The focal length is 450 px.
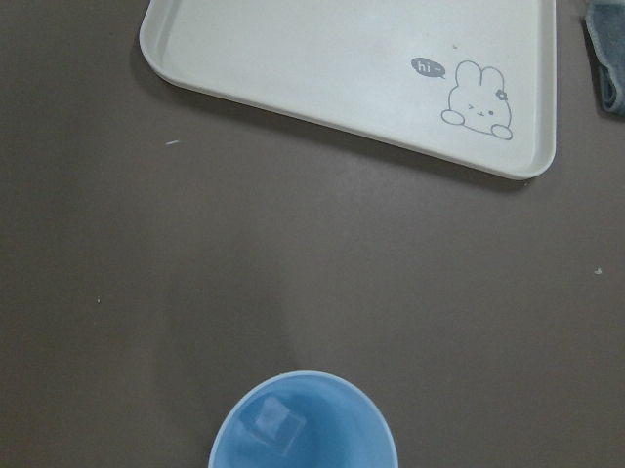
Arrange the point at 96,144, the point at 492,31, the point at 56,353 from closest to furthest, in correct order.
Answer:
the point at 56,353 < the point at 96,144 < the point at 492,31

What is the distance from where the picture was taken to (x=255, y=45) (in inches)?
14.07

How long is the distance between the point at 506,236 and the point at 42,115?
1.149ft

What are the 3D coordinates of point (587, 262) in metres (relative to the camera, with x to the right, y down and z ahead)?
(0.223, 0.021, 0.369)

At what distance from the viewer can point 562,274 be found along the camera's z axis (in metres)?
0.361

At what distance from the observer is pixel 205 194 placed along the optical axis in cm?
31.6

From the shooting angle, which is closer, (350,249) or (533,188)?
(350,249)

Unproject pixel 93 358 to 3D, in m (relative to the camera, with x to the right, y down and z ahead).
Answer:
(-0.132, 0.073, 0.273)

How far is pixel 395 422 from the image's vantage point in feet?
0.987

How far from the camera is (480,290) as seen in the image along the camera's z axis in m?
0.341

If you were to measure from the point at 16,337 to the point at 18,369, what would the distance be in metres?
0.018

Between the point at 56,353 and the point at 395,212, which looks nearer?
the point at 56,353

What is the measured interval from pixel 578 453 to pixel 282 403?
0.220 m

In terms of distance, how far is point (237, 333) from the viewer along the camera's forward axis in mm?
295

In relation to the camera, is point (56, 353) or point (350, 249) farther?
point (350, 249)

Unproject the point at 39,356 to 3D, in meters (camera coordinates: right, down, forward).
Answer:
(-0.161, 0.071, 0.268)

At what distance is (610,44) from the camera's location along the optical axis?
0.432 metres

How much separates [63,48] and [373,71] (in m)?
0.234

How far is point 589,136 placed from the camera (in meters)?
0.406

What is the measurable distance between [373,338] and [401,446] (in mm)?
71

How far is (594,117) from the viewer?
413mm

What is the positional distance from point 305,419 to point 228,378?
0.055 m

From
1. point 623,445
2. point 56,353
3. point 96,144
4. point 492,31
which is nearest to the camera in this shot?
point 56,353
